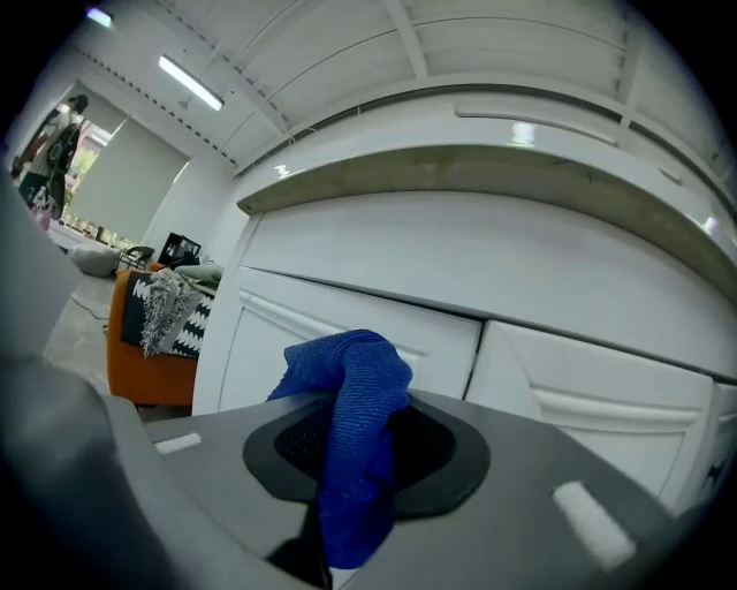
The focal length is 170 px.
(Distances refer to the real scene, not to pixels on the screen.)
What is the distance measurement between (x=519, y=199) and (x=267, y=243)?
255 mm

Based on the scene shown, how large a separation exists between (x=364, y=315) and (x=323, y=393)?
56 millimetres

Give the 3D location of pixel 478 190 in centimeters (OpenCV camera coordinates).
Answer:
(8.1, -7.9, 10.4)

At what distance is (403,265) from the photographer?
11.5cm

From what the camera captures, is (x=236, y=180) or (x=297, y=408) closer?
(x=297, y=408)

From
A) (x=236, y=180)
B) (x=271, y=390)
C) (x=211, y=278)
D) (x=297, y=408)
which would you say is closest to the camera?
(x=297, y=408)

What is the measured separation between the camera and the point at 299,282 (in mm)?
150

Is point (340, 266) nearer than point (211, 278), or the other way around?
point (340, 266)

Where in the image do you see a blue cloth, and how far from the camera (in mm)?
(358,444), 65 mm

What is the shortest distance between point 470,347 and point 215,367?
0.934 ft

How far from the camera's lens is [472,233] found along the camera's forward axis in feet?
0.33

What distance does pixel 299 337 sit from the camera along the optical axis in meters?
0.14

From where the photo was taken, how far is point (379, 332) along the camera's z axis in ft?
0.36

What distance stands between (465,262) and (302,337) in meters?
0.13

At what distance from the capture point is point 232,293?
0.20 m

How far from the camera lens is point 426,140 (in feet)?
0.30

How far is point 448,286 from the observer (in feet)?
0.33

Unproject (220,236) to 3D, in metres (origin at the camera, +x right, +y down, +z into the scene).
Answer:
(-2.057, -0.852, 1.920)
